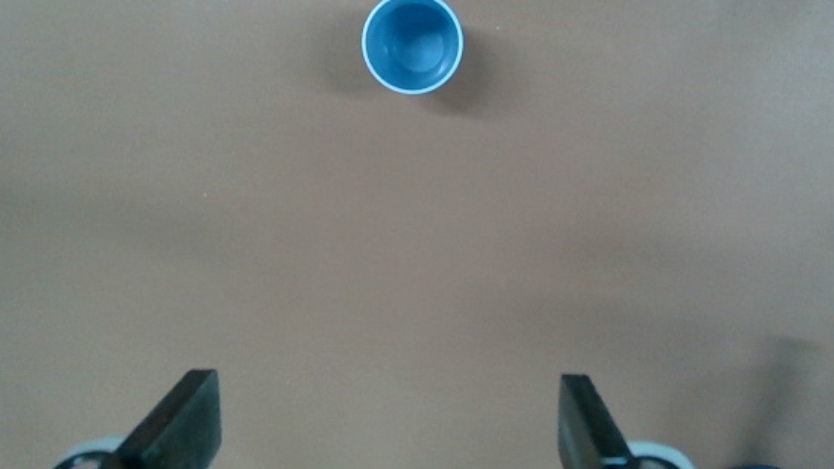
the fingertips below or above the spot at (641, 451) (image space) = above
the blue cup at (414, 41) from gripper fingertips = 42.9cm
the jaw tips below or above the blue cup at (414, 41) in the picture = below
